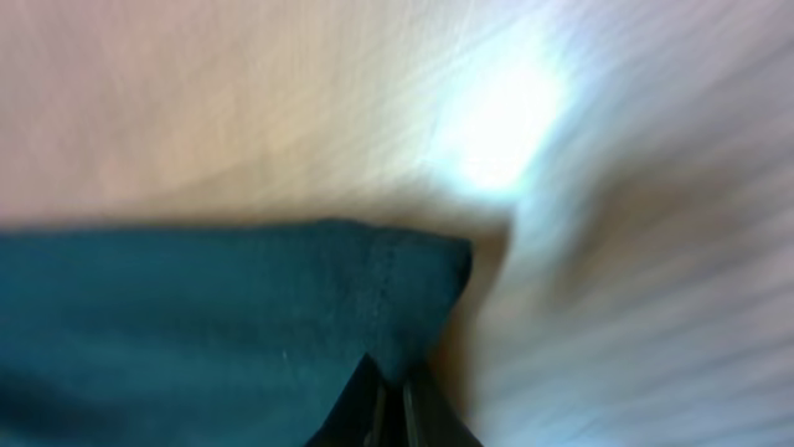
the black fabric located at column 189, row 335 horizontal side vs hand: left
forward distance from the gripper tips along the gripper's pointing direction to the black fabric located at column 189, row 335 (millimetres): 73
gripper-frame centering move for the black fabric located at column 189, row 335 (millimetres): left: 95, down: 53
